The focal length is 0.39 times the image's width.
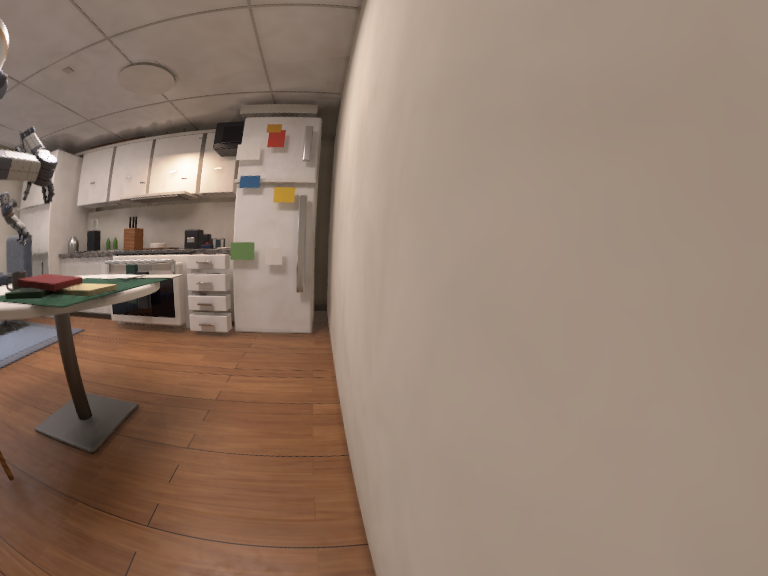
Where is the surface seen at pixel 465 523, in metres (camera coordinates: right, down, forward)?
(0.074, 0.213, 0.202)

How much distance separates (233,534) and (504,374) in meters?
1.094

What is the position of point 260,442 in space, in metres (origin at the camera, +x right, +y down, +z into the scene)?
(-0.609, 0.762, 1.237)

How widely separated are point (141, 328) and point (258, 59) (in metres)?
3.174

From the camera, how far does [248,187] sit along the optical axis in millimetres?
2701

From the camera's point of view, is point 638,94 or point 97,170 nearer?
point 638,94

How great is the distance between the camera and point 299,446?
1.256 m

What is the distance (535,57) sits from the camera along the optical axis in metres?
0.129

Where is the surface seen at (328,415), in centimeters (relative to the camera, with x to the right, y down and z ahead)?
(-31.9, 73.2, 157.4)

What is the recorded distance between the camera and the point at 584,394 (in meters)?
0.113

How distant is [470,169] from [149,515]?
4.492 feet

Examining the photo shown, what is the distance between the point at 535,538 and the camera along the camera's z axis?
11.8 centimetres

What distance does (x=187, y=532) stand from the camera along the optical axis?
60.5 centimetres

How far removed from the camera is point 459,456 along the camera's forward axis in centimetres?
23.2

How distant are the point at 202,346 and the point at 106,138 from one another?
384.5cm

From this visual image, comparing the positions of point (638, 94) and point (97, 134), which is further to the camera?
point (97, 134)

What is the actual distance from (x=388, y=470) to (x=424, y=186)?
1.614 feet

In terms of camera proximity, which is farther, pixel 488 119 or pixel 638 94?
pixel 488 119

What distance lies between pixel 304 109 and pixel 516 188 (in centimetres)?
347.6

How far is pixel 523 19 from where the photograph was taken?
0.420 feet

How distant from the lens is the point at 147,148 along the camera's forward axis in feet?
9.383

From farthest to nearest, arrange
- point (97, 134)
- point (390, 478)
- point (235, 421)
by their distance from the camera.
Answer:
point (97, 134) > point (235, 421) > point (390, 478)

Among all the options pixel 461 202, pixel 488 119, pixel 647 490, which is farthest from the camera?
pixel 461 202
